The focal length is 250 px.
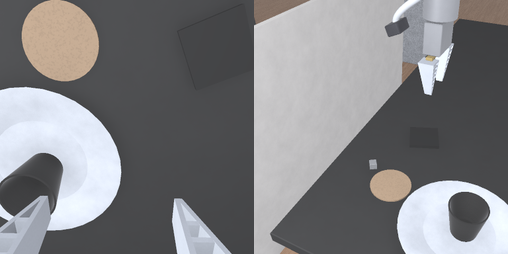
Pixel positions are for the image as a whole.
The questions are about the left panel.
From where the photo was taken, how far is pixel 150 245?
48.0cm

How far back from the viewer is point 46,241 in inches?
19.22

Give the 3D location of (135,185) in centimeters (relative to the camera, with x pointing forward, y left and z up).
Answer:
(42.3, -1.5, -9.9)

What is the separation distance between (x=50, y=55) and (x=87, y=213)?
266 millimetres

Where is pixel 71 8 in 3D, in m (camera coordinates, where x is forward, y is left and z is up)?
(0.312, 0.069, 0.149)

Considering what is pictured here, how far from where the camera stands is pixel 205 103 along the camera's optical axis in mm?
358

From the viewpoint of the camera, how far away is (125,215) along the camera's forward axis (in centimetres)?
45.2

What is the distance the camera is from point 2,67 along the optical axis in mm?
352

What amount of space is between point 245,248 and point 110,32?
456 mm

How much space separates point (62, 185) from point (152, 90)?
0.729 ft

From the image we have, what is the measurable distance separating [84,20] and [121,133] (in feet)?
0.547

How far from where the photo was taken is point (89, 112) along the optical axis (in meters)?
0.354

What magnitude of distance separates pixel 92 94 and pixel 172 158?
16.1 centimetres

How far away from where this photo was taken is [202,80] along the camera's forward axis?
0.335 metres

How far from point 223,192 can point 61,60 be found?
332 mm

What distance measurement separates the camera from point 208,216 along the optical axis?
0.443 m

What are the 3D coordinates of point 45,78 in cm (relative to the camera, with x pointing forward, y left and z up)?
(35.5, 11.5, 6.8)

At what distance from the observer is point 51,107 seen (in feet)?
1.177
